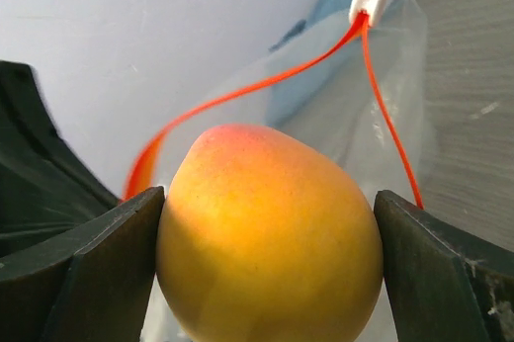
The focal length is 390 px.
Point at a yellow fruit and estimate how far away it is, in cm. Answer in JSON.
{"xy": [270, 253], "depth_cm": 10.5}
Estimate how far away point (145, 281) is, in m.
0.13
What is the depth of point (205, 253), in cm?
10.7
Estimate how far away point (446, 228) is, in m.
0.10
